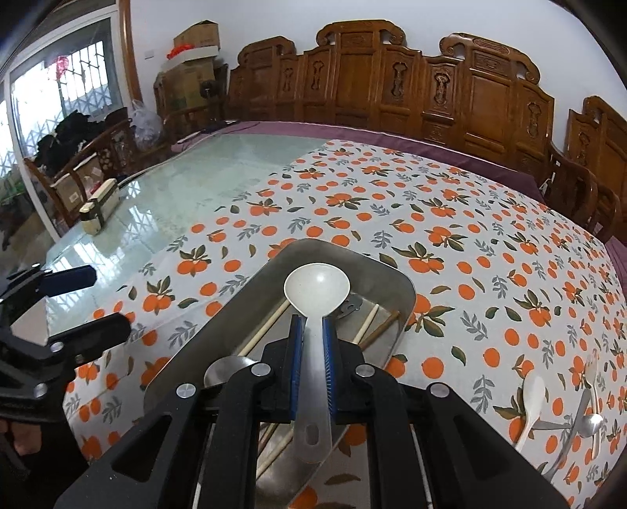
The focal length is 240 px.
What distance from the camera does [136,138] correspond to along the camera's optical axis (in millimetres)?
1214

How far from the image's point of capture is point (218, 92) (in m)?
1.340

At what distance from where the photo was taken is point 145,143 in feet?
4.152

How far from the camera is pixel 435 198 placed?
366 mm

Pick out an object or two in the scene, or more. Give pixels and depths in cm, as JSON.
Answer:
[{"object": "metal spoon", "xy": [225, 370], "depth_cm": 17.6}, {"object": "white spoon", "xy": [318, 288], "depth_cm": 20.1}]

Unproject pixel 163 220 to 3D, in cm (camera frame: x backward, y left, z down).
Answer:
(-38.8, 27.8, -8.2)

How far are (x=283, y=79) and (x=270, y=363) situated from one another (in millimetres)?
1670

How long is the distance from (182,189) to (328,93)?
1.090 meters

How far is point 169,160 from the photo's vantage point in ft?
2.203

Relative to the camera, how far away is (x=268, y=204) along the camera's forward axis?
37.5cm

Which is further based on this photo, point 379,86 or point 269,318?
point 379,86

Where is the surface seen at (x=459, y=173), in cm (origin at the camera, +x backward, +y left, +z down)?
(-44.6, -33.4, -20.7)

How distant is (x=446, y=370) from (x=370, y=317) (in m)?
0.088

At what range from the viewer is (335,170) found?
1.499 ft

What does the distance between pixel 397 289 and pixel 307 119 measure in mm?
1389

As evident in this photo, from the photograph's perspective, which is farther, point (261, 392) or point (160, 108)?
point (160, 108)

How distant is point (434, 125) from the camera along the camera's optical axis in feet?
2.967

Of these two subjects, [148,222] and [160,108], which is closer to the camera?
[148,222]
